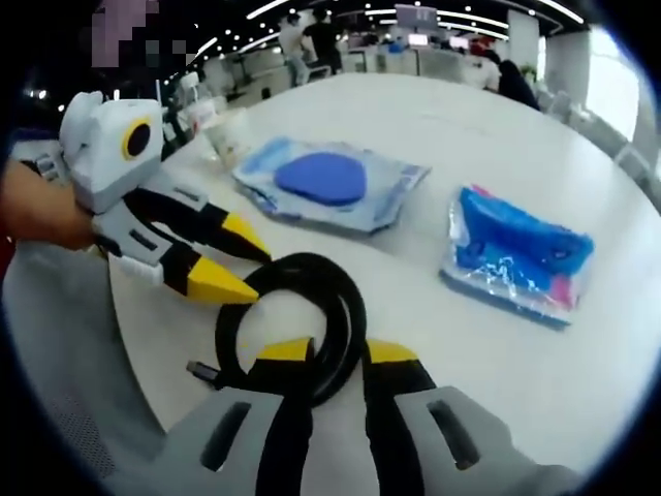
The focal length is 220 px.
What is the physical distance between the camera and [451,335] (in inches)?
4.55

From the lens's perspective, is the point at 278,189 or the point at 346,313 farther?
the point at 278,189

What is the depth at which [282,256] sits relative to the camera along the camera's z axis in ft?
0.578

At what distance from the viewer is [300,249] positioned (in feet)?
0.586

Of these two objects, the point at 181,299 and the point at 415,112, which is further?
the point at 415,112

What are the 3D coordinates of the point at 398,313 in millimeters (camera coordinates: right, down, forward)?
(41, 45, 132)

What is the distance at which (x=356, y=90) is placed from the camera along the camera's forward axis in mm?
554

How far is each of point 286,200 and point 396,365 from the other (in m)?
0.180

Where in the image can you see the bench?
[578, 165]

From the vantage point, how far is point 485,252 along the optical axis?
5.20 inches

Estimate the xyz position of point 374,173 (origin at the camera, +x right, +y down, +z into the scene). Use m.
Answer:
(0.041, -0.073, 0.217)

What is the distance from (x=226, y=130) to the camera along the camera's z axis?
9.81 inches

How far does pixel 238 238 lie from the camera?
0.157 meters

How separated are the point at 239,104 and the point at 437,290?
5385 mm

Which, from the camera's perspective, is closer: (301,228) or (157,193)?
(157,193)

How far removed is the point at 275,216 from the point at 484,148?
31.6 cm

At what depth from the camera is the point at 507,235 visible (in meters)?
0.125

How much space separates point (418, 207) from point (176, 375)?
0.835ft
